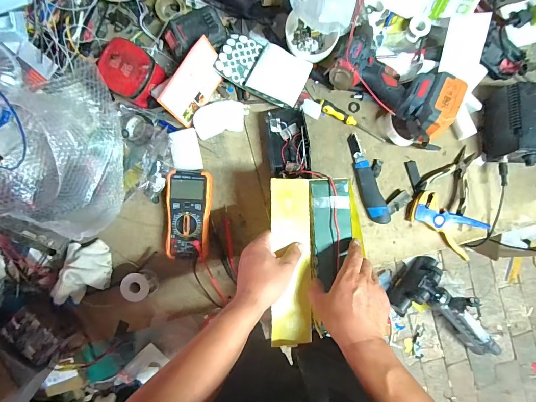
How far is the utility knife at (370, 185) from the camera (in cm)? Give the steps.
Edge pixels: (349, 135), (385, 224)
True size parallel to the image plane ≈ 20.3 cm
Apparent size = √((385 - 349)² + (224 - 135)²) = 96 px
Focal length ≈ 300 px
Distance from the camera = focal length × true size / apparent size = 300 × 20.3 / 96 = 63.4 cm
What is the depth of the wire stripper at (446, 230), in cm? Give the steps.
Edge pixels: (427, 191), (485, 236)
True size parallel to the image plane ≈ 15.6 cm
Apparent size = √((485 - 427)² + (236 - 191)²) = 73 px
Distance from the camera = focal length × true size / apparent size = 300 × 15.6 / 73 = 64.1 cm
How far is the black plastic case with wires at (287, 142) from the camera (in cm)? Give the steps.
Edge pixels: (286, 108), (289, 177)
True size parallel to the image plane ≈ 14.2 cm
Apparent size = √((289 - 286)² + (177 - 108)²) = 69 px
Distance from the camera = focal length × true size / apparent size = 300 × 14.2 / 69 = 61.7 cm
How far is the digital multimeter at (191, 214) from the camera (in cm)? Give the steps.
Edge pixels: (189, 170), (187, 258)
True size parallel to the image plane ≈ 17.6 cm
Apparent size = √((189 - 187)² + (258 - 170)²) = 88 px
Distance from the camera = focal length × true size / apparent size = 300 × 17.6 / 88 = 60.0 cm
